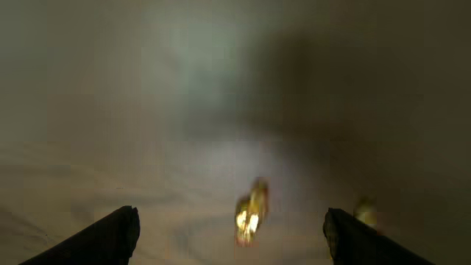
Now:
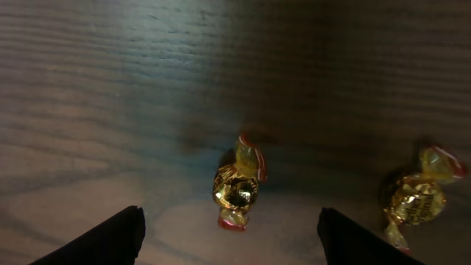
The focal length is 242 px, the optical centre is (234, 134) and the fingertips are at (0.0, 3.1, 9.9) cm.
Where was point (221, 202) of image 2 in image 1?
[237, 223]
